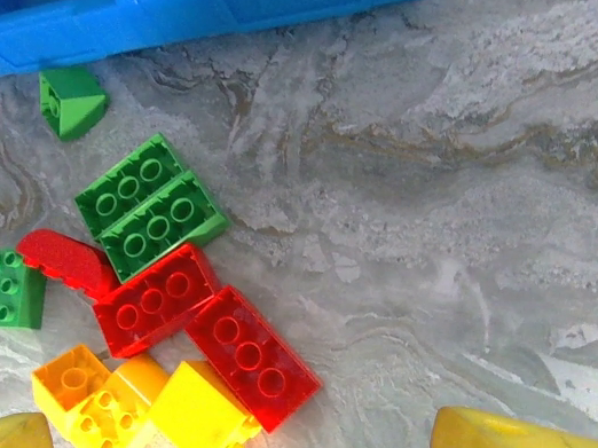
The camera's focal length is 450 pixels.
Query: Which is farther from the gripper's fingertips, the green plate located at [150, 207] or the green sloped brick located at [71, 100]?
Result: the green sloped brick
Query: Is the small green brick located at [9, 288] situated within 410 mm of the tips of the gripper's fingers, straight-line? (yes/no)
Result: yes
